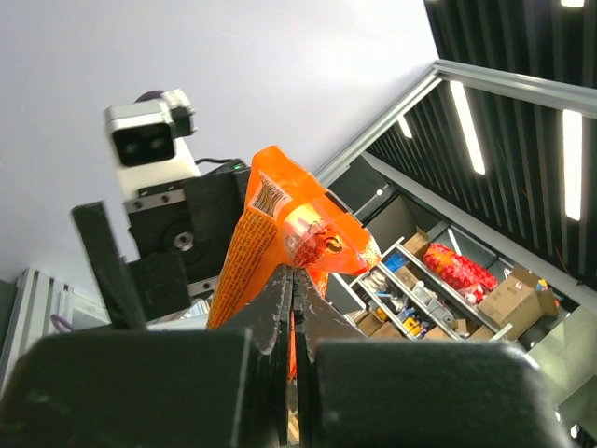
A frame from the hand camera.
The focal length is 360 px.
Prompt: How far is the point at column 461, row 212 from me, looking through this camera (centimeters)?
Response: 438.3 cm

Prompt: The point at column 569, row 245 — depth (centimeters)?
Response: 325.7 cm

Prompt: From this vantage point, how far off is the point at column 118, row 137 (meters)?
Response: 0.244 m

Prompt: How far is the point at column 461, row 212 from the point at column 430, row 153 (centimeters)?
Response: 84.3 cm

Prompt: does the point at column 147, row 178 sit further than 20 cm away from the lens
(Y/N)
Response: Y

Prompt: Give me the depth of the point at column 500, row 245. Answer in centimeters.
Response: 399.5 cm

